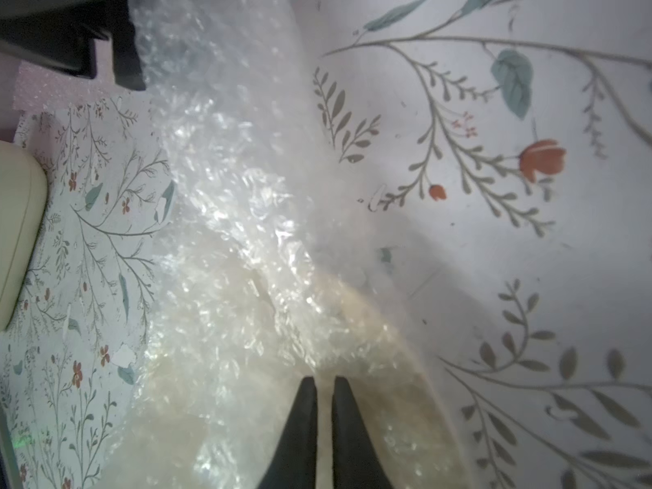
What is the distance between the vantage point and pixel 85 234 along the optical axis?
237mm

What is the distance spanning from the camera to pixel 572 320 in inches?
3.08

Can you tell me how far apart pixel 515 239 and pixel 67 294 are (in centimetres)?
33.4

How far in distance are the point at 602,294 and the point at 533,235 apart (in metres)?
0.022

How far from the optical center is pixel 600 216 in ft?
0.253

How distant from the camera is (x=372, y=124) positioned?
11.4 centimetres

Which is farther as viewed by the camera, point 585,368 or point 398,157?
point 398,157

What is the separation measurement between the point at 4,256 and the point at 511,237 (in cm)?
42.6

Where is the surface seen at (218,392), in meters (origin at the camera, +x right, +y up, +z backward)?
(-0.052, -0.067, -0.133)

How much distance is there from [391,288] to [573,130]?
0.237ft

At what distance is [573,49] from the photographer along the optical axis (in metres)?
0.083

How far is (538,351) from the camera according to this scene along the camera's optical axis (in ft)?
0.268

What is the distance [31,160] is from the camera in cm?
28.9

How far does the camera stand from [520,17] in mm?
91

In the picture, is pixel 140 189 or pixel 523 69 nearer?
pixel 523 69

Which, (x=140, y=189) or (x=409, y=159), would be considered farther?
(x=140, y=189)

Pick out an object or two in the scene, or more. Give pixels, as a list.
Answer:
- cream plate (364, 338)

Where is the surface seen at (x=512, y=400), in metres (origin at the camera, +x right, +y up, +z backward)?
(0.056, -0.044, -0.084)
